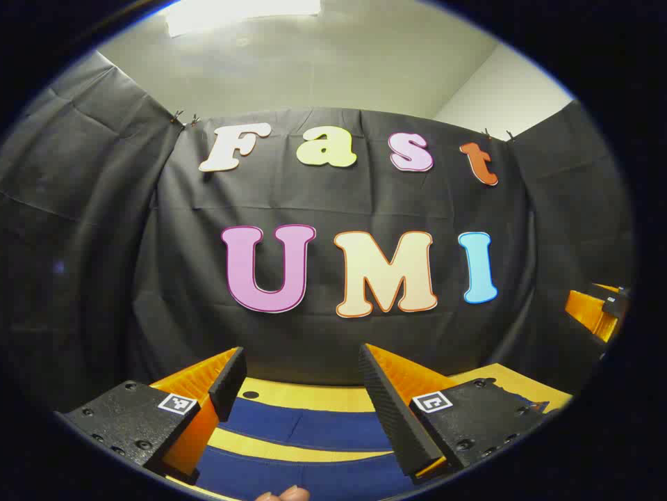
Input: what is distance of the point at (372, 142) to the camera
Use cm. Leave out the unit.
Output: 84
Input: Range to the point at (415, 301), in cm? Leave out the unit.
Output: 69
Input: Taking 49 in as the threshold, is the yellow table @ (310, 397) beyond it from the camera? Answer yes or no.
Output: No.
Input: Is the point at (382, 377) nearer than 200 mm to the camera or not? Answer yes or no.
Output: Yes.
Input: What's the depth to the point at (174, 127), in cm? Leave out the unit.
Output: 77
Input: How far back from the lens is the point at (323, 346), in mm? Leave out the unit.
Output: 661
